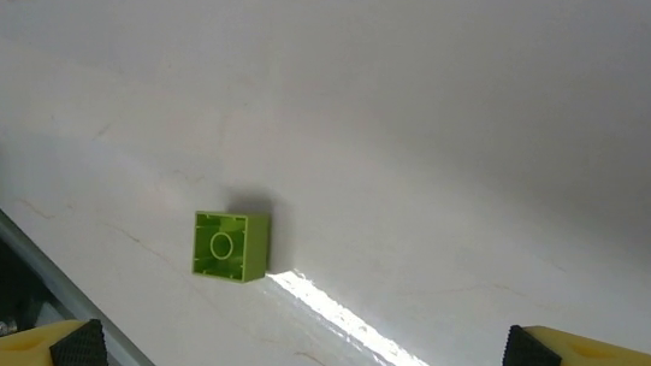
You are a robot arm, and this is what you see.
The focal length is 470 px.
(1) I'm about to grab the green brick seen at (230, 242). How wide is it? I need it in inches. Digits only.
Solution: 1.4
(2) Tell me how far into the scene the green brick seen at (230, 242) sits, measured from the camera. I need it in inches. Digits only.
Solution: 8.9
